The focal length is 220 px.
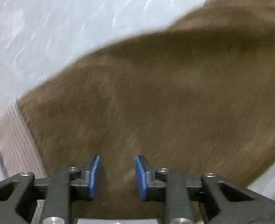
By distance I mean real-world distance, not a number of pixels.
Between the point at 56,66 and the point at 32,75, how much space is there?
0.105ft

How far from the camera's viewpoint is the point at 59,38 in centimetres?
25.7

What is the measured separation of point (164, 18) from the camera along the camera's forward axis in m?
0.28

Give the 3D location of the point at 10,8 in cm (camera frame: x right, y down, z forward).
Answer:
(-20.7, -17.1, 27.9)

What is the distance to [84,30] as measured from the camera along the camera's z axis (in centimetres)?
26.4

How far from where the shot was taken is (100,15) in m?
0.28

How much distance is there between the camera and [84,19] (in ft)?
0.89

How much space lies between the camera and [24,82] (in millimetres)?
231

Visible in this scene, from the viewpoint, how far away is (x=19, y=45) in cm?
25.1

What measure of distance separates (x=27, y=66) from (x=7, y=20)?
4.47 inches

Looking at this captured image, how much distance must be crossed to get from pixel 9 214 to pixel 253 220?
0.08m

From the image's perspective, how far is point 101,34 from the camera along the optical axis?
263 mm

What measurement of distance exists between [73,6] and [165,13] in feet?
0.44

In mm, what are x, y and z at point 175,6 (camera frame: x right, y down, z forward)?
(59, -157, 291)

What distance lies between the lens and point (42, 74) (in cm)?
23.7

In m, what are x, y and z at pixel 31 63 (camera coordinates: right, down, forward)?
(-0.132, -0.060, 0.241)
